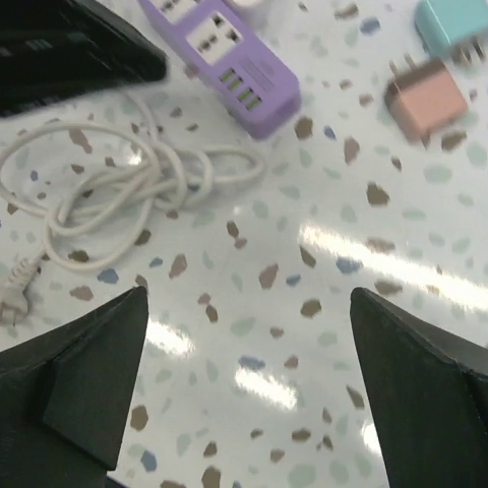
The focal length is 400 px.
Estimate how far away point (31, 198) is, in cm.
34.6
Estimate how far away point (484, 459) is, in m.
0.066
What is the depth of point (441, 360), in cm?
8.1
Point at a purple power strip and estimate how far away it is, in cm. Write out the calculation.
Position in the image: (258, 88)
Edges: (197, 74), (248, 26)
Size in pixels = √((248 − 197)² + (74 − 26)²) = 70 px
Actual size ≈ 5.2 cm
Depth = focal length × actual size ÷ size in pixels = 400 × 5.2 ÷ 70 = 29.7 cm
